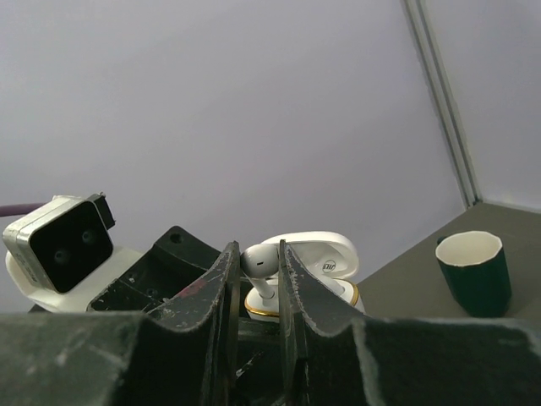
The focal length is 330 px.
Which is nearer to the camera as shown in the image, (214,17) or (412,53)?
(214,17)

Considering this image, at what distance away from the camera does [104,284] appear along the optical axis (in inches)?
7.48

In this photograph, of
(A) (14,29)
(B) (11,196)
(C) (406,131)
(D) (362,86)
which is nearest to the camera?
(A) (14,29)

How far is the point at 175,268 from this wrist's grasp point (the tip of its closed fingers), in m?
0.076

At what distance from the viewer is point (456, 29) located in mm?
629

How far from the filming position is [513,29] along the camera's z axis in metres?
0.544

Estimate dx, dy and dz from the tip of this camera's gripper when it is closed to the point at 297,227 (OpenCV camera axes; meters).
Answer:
(0.060, 0.024, 0.545)

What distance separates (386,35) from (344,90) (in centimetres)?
14.5

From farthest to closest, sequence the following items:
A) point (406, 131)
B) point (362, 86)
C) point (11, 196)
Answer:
point (406, 131)
point (362, 86)
point (11, 196)

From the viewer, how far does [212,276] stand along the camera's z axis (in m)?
0.104

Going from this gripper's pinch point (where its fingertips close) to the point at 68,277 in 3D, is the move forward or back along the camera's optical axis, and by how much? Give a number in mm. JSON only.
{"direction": "forward", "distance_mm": 31}

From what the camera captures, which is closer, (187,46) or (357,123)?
(187,46)

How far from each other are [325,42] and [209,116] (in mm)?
269

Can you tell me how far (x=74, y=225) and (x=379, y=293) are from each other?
1.911 feet

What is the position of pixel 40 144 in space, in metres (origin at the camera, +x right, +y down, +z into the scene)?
(-0.377, -0.101, 0.536)

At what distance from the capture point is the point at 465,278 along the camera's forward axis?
454mm

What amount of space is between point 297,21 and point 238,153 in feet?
0.885

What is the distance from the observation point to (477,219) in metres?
0.709

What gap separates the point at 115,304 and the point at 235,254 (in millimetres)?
80

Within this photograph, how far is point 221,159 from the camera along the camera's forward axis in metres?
0.625

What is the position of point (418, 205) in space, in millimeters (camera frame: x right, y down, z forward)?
(348, 0, 773)

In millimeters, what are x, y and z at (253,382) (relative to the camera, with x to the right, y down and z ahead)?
(-8, 86, 160)

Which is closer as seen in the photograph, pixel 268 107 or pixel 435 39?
pixel 268 107

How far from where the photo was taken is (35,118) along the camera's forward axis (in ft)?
1.730

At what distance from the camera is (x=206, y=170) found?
62.1 centimetres

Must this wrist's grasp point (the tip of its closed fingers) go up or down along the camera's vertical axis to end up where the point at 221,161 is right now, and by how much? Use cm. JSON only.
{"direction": "up", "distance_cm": 10.3}

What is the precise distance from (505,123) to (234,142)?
52.8 centimetres
